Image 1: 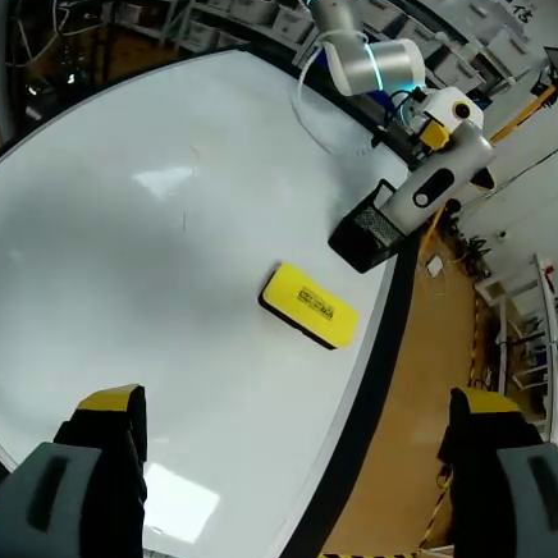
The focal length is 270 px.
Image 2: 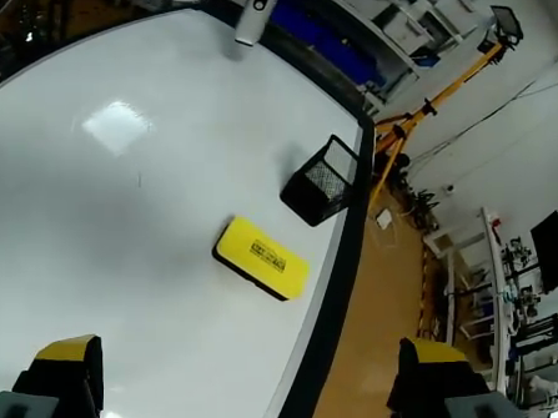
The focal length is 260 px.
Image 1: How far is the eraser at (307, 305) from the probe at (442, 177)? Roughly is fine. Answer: 20 centimetres.
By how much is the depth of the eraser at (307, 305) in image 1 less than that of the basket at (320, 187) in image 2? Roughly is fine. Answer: 4 centimetres.
